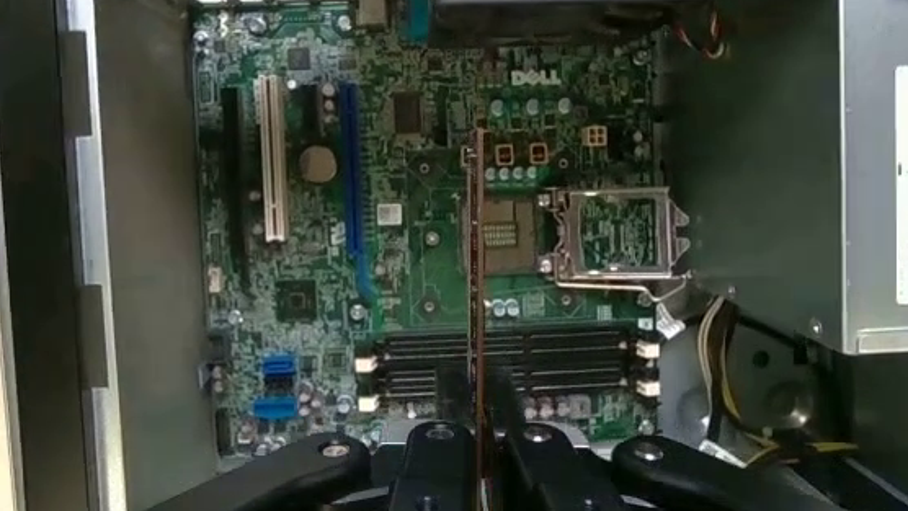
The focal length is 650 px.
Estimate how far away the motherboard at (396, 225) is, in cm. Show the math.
Actual size ≈ 24.3 cm
Opposite edges: (202, 233), (664, 216)
Size in the image = √((664 − 202)² + (233 − 216)²) = 462 px
Distance = focal length × actual size / size in the image = 650 × 24.3 / 462 = 34.2 cm
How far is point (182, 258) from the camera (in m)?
0.322
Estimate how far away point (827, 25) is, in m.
0.211
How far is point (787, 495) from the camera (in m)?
0.094
